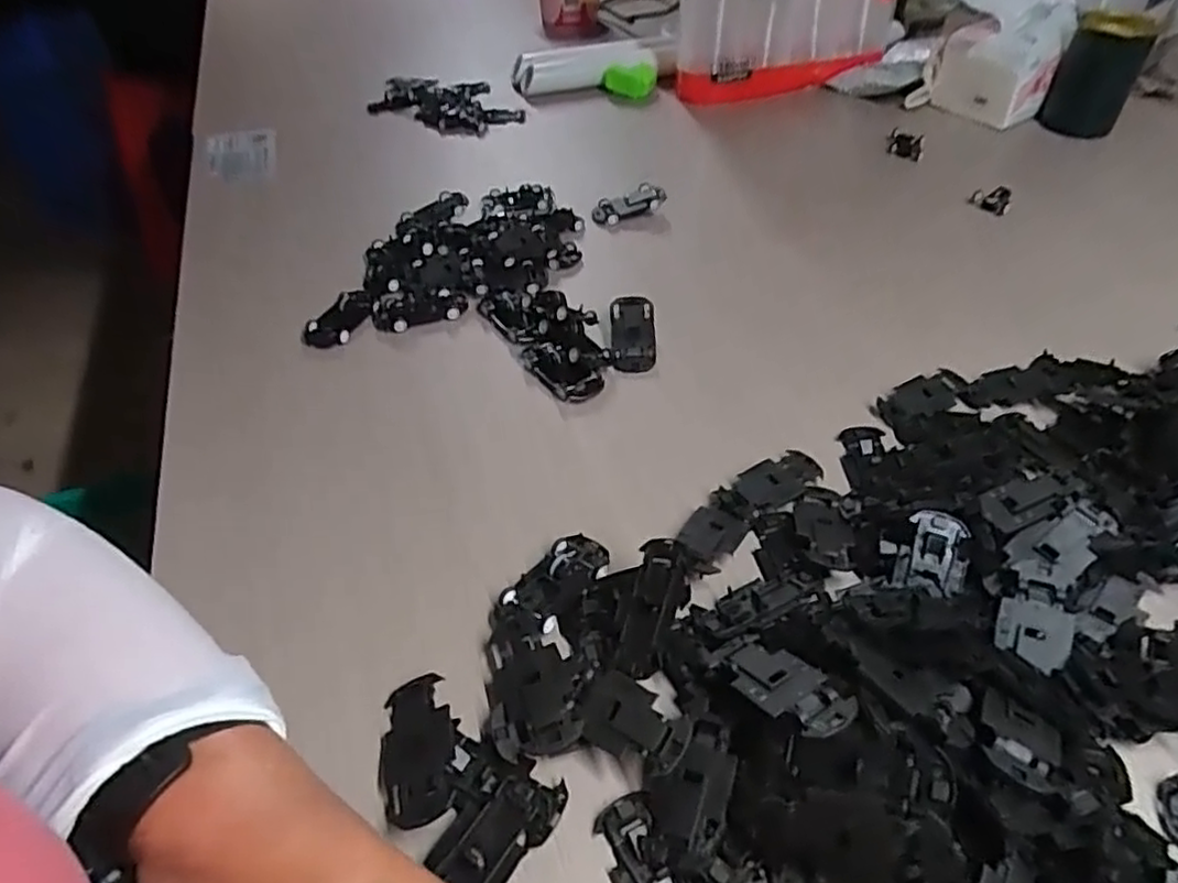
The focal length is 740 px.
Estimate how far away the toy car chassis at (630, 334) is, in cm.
50.3
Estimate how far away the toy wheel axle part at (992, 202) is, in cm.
65.0
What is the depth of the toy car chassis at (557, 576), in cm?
35.5
